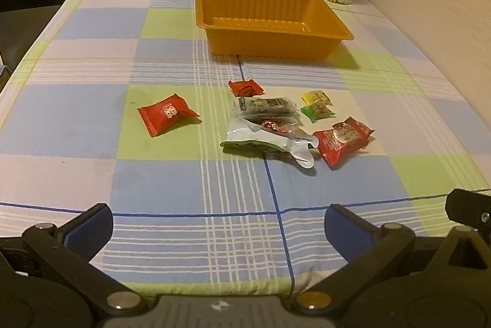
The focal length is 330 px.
Operator: Does the red pillow pack near <166, 113> fall inside the left half of the frame?
Robot: yes
Operator: Would pushing the small red candy near <246, 88> toward the larger red pack near <343, 137> send it rightward in this image?
Robot: yes
Operator: Would shifting the red pillow pack near <166, 113> a little to the right in the picture bring it closer to the small red candy near <246, 88> there?
Robot: yes
Operator: If the box drawn around the white-green pouch is expanded until it covers the larger red pack near <343, 137> too, which vertical edge of the box stays where it was, the left or right one?
Robot: left
